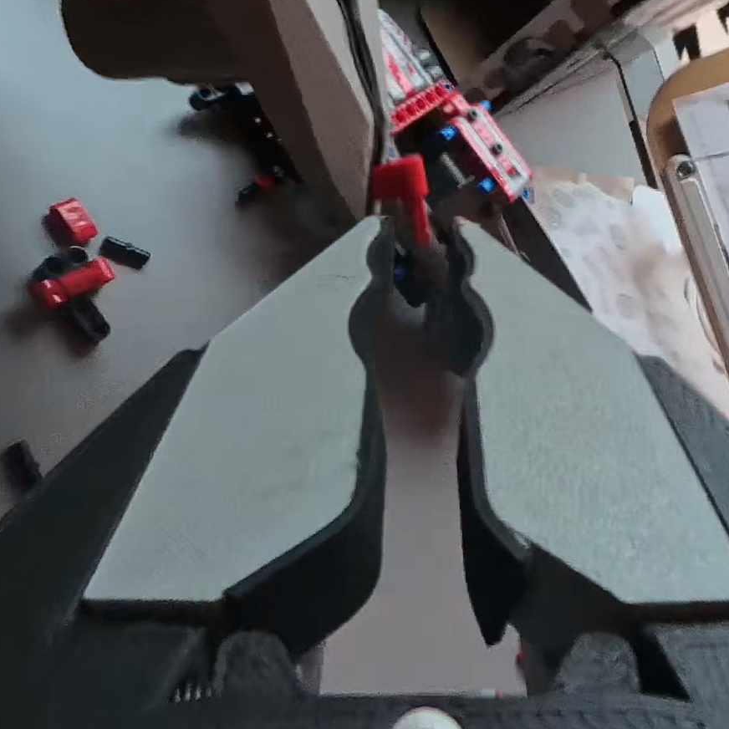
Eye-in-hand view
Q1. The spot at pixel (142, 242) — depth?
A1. ~25.4 cm

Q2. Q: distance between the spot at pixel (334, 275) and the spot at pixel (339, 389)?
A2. ~2.8 cm

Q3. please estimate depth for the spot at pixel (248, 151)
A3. ~29.4 cm

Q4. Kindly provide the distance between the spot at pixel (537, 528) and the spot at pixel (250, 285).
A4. ~22.3 cm

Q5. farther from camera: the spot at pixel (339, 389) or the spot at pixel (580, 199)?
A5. The spot at pixel (580, 199)

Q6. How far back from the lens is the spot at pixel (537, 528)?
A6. ~7.2 cm

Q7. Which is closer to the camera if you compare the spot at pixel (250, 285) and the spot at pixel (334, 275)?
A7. The spot at pixel (334, 275)

